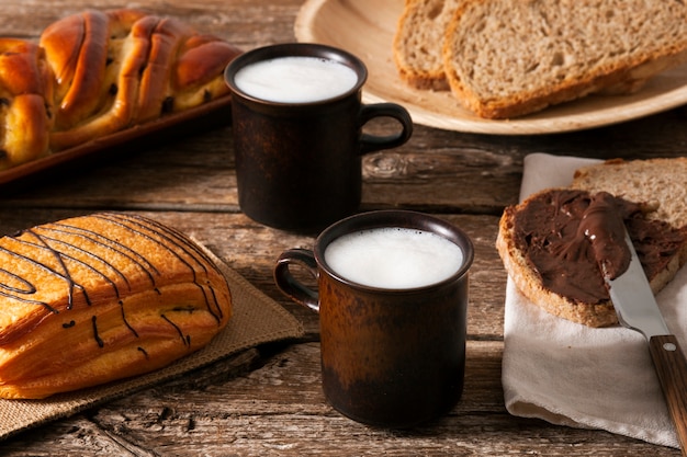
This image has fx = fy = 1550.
Q: How far is the brown stoneware mug at x=386, y=313 from where the picture was taken (metres)?
A: 0.760 m
Q: What's the spatial distance between the brown stoneware mug at x=386, y=313 and the frothy milk in mug at x=394, y=258 (metres)?
A: 0.032 m
Q: what depth is the frothy milk in mug at x=394, y=258 at
I need it in metres.
A: 0.777 m
Q: Give the depth of the chocolate spread relative to the camera. I need it in metres.
A: 0.887 m
Q: Order the mug handle at x=292, y=282 and the surface at x=461, y=88 by distance to the camera: which is closest?
A: the mug handle at x=292, y=282
Q: Estimate the real-world distance between the mug handle at x=292, y=282 and the chocolate spread at x=588, y=240. I need it in metres.
A: 0.180 m
